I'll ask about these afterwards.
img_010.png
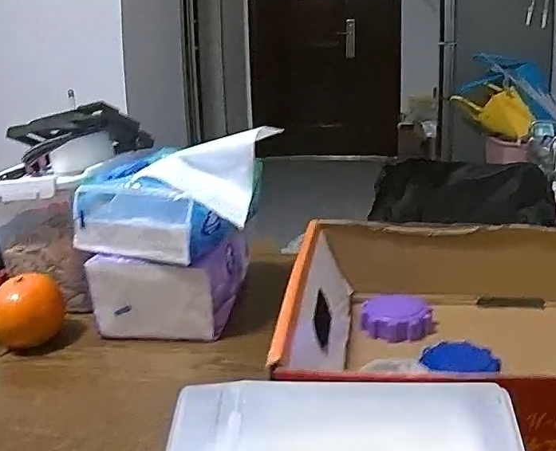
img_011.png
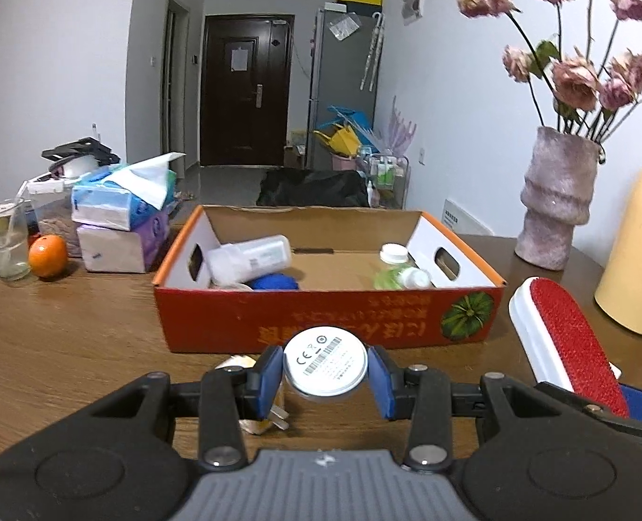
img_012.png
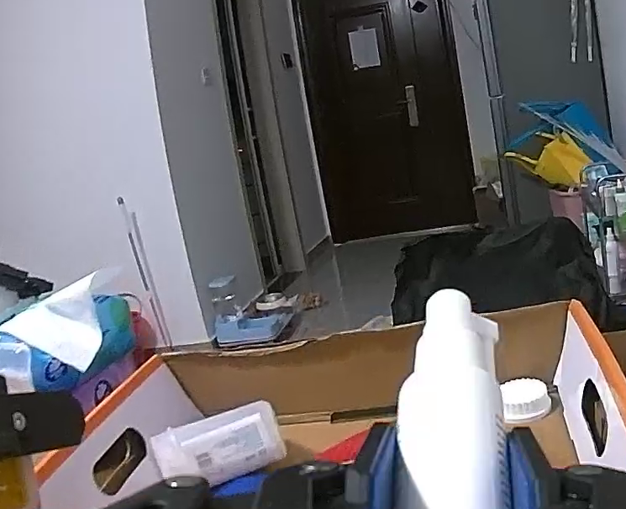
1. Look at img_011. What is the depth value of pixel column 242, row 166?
4.55 m.
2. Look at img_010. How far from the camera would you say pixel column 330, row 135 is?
4.76 m.
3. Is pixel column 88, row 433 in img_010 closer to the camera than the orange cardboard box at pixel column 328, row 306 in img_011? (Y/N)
N.
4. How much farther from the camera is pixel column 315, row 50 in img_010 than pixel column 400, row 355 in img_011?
4.25 m.
